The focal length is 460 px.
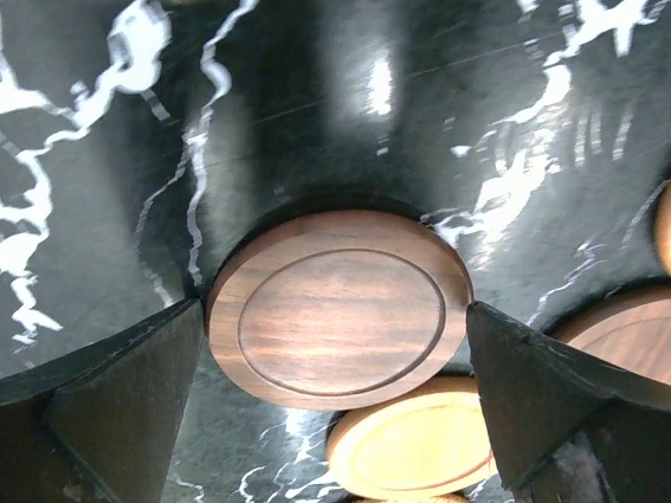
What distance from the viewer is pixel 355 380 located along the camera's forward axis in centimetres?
17.1

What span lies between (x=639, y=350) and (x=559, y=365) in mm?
125

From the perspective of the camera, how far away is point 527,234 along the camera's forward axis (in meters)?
0.148

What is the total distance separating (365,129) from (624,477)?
0.299 ft

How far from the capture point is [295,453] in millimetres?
211

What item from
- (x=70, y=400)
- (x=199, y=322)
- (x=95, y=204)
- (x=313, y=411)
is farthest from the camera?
(x=313, y=411)

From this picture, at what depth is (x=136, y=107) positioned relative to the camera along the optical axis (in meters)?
0.111

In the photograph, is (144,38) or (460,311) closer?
(144,38)

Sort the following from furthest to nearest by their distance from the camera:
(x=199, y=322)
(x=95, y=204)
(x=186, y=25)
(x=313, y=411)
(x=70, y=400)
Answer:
(x=313, y=411)
(x=199, y=322)
(x=95, y=204)
(x=186, y=25)
(x=70, y=400)

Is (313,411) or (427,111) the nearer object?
(427,111)

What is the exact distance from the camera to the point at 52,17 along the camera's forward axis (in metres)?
0.098

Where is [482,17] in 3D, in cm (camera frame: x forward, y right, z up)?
(10.7, 3.5, 5.5)

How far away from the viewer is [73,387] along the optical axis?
0.257 ft

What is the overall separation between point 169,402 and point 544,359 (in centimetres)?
9.2

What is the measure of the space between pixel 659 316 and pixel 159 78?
18.6 cm

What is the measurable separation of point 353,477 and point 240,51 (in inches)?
7.43

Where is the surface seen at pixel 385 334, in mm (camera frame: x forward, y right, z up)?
(158, 17, -28)

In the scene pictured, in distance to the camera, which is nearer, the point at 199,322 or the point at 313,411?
the point at 199,322

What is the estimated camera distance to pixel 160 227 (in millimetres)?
132

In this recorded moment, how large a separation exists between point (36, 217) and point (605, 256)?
17.8 centimetres

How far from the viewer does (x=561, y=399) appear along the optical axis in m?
0.083

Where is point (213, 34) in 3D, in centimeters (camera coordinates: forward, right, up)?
(10.3, -2.8, 4.9)

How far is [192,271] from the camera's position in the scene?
0.142m
